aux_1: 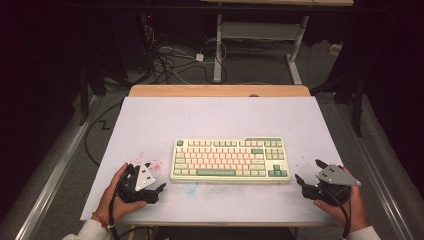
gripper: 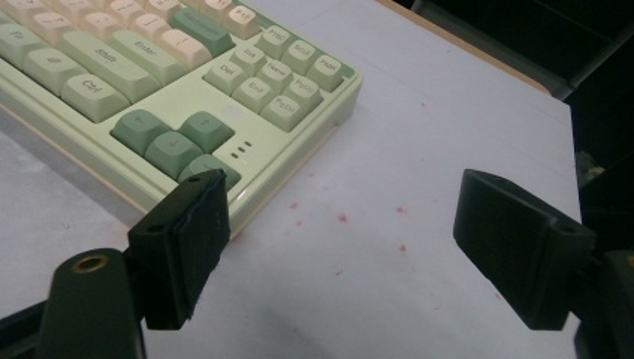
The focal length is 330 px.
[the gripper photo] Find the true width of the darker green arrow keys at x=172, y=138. Approximately 1.7 cm.
